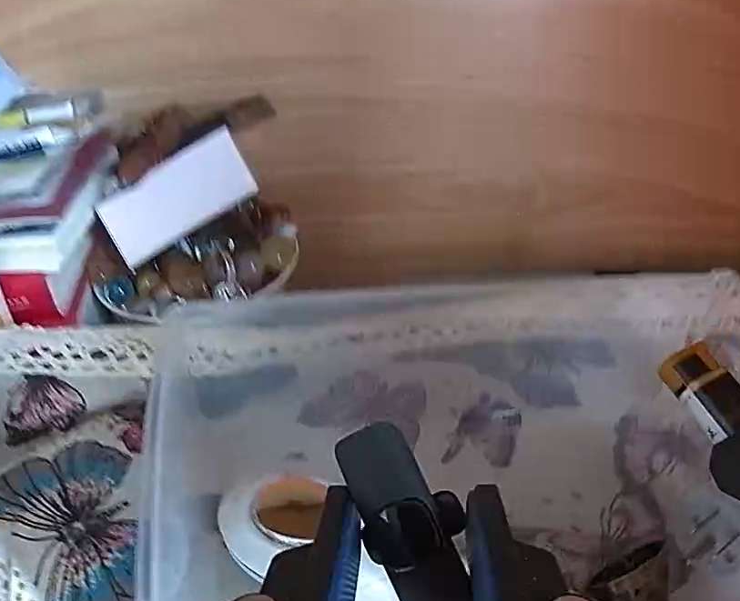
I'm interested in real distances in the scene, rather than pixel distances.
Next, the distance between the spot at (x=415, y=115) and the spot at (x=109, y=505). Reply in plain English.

About 25.4 cm.

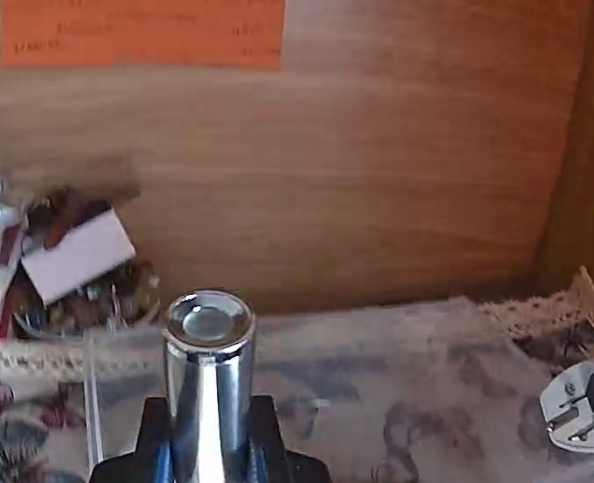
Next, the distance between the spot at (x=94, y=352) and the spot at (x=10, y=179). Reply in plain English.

About 15.4 cm.

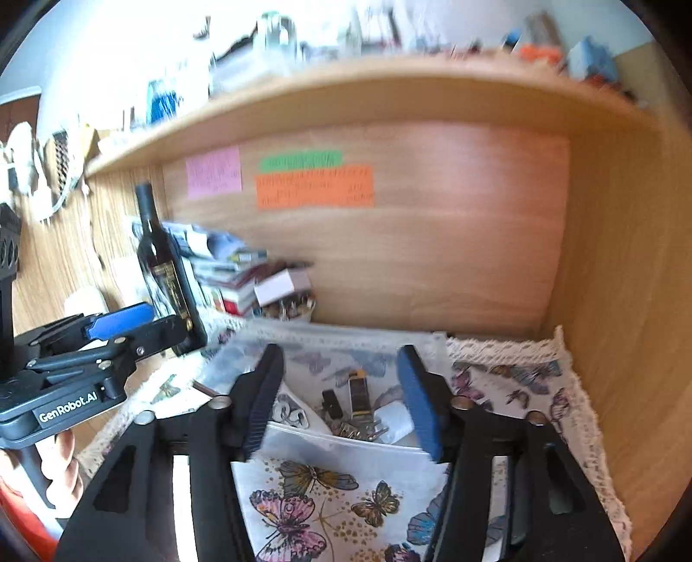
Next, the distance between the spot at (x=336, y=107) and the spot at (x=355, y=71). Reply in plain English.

About 10.2 cm.

